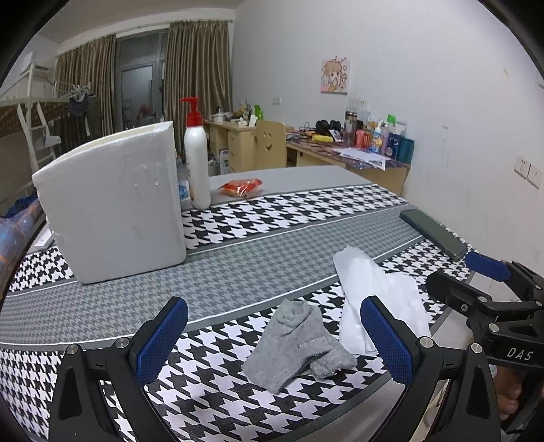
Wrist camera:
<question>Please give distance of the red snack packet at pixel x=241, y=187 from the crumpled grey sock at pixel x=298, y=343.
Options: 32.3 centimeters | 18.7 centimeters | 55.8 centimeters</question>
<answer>32.3 centimeters</answer>
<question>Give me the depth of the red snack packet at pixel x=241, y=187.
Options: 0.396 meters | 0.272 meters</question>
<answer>0.396 meters</answer>
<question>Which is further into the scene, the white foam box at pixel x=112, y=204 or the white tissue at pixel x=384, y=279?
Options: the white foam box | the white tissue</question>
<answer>the white tissue</answer>
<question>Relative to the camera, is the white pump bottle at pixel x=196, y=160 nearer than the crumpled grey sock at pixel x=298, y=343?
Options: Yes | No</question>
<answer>No</answer>
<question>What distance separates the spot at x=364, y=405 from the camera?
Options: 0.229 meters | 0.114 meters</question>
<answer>0.114 meters</answer>
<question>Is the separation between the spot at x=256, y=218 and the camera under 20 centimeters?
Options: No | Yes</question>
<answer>No</answer>
